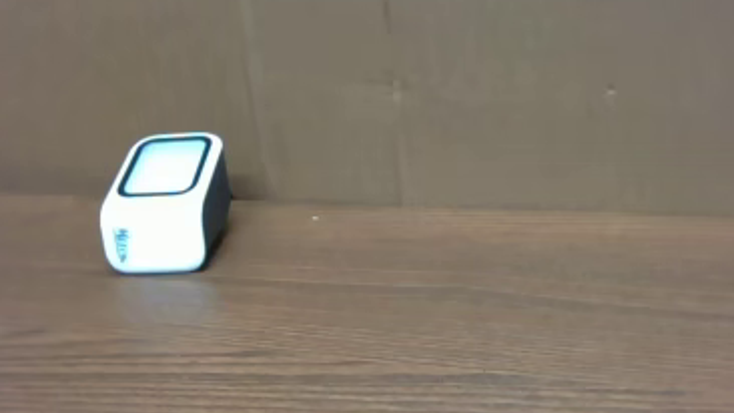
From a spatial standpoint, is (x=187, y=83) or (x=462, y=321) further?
(x=187, y=83)

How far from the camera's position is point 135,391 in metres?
0.42

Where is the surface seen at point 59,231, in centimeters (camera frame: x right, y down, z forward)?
(-31.5, 2.6, 67.5)

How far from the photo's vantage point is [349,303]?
19.40 inches

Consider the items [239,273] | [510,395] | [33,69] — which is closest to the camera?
[510,395]

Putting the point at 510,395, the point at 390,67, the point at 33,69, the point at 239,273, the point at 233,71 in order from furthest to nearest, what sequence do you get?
the point at 33,69
the point at 233,71
the point at 390,67
the point at 239,273
the point at 510,395

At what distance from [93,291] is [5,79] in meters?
0.36

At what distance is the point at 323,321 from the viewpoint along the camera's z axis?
18.59 inches

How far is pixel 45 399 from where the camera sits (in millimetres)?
416

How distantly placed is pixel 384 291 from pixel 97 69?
0.43 m

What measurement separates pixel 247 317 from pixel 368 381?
0.13m

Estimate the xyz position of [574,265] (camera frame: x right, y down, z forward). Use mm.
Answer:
(167, 48, 515)

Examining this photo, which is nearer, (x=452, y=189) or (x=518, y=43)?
(x=518, y=43)

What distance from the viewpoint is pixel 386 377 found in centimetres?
40.6

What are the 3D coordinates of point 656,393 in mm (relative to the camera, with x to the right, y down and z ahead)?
(169, 109, 369)

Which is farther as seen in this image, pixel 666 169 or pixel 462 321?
pixel 666 169

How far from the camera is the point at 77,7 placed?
27.14 inches

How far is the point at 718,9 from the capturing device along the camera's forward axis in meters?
0.51

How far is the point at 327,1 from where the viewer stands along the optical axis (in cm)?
60.2

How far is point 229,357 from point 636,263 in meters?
0.32

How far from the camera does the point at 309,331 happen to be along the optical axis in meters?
0.46

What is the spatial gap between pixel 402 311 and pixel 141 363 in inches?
7.27

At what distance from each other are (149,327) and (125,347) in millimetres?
25
